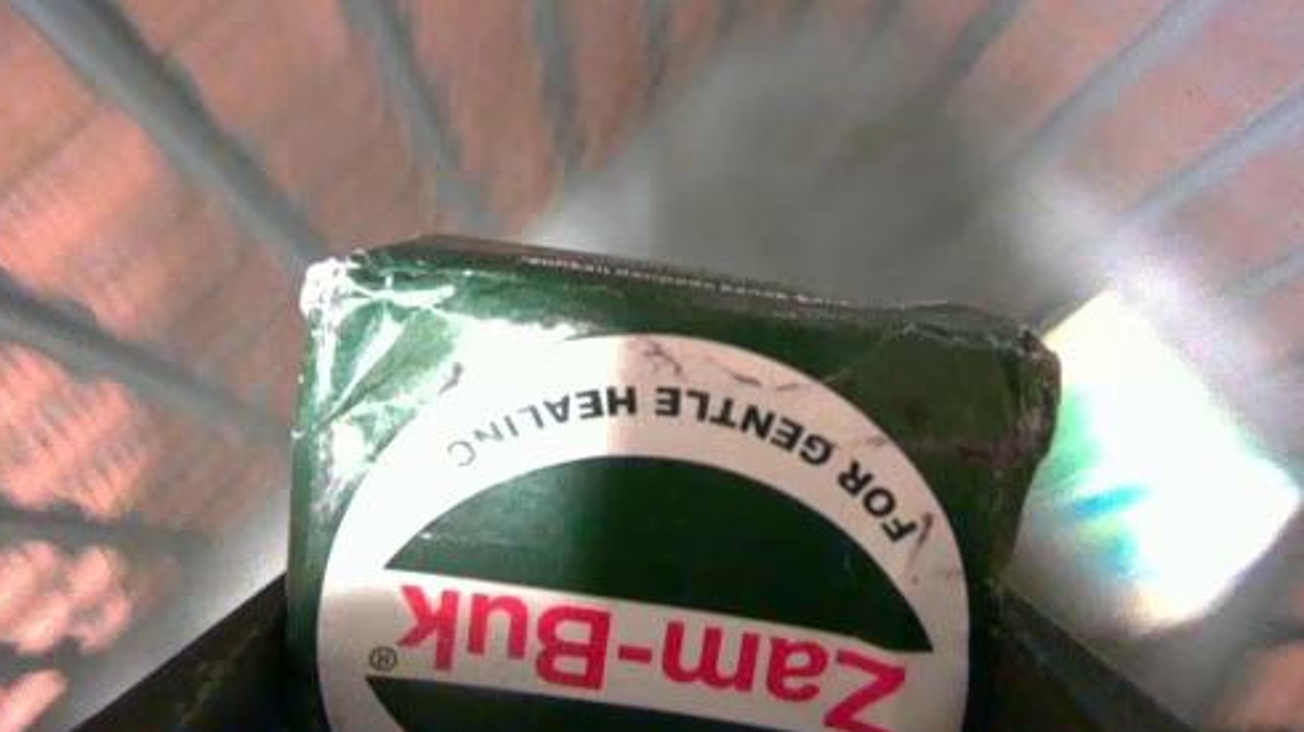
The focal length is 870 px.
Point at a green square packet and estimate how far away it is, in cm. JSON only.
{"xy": [663, 477], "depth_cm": 7.0}
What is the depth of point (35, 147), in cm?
11.5
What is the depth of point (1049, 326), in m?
0.280
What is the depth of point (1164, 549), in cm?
24.1
